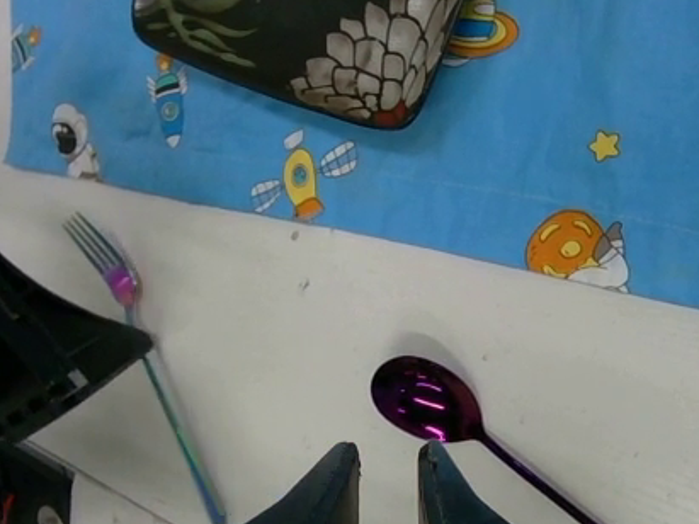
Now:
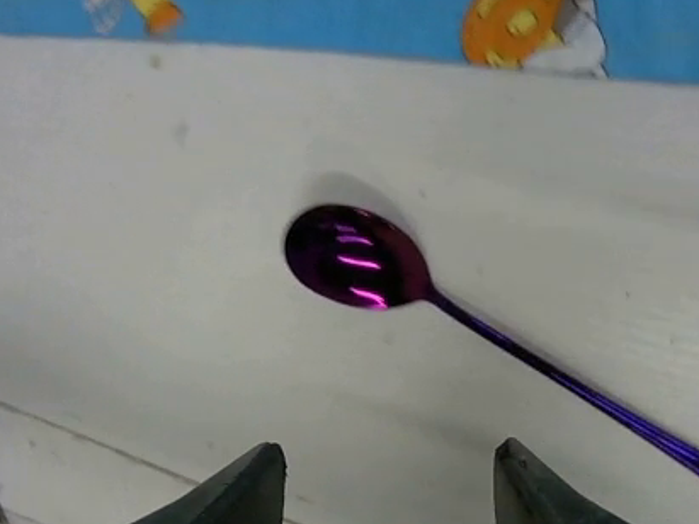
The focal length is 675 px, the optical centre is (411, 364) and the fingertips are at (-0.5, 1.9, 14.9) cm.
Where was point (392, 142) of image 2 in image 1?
[466, 317]
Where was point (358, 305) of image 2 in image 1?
[423, 437]
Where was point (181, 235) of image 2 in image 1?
[288, 365]
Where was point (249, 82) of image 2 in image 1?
[364, 261]
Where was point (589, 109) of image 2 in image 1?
[615, 313]
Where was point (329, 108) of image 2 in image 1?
[422, 287]
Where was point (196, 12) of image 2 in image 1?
[334, 208]
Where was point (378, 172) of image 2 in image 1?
[453, 338]
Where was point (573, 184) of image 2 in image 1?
[600, 365]
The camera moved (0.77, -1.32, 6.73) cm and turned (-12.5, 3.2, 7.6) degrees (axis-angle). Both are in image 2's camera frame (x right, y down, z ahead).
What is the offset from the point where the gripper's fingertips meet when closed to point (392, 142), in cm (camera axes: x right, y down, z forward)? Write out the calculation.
Same point in image 1: (466, 317)
Lens distortion: small
Corrected for the turn = (466, 317) rotated by (12.5, -3.2, -7.6) degrees = (413, 160)
Disparity in x = 413 - 392 = 21 px
Pixels from centre = 413 - 411 = 2 px
Depth = (focal length * move right - pixels from centre * move ahead) / disparity = (675 * 0.77 - 2 * 6.73) / 21 = (519.75 - 13.46) / 21 = 506.29 / 21 = 24.1 cm
Right of the camera = (x - centre x) * depth / focal length = (392 - 411) * 24.1 / 675 = -0.7 cm
Down from the camera = (y - centre y) * depth / focal length = (142 - 364) * 24.1 / 675 = -7.9 cm
Offset = (right, down, depth) - fingertips = (-0.7, -7.9, 24.1) - (-0.5, 1.9, 14.9) = (-0.2, -9.8, 9.2) cm
Would the fingertips close on that exact spot? no
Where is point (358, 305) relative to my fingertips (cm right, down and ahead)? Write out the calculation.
Same point in image 1: (423, 437)
Lens distortion: small
Corrected for the turn = (423, 437) rotated by (12.5, -3.2, -7.6) degrees = (385, 290)
Disparity in x = 385 - 358 = 27 px
Pixels from centre = 385 - 411 = -26 px
Depth = (focal length * move right - pixels from centre * move ahead) / disparity = (675 * 0.77 - (-26) * 6.73) / 27 = (519.75 - (-174.98)) / 27 = 694.73 / 27 = 25.7 cm
Right of the camera = (x - centre x) * depth / focal length = (358 - 411) * 25.7 / 675 = -2.0 cm
Down from the camera = (y - centre y) * depth / focal length = (305 - 364) * 25.7 / 675 = -2.2 cm
Offset = (right, down, depth) - fingertips = (-2.0, -2.2, 25.7) - (-0.5, 1.9, 14.9) = (-1.5, -4.1, 10.8) cm
Would the fingertips close on that exact spot? no
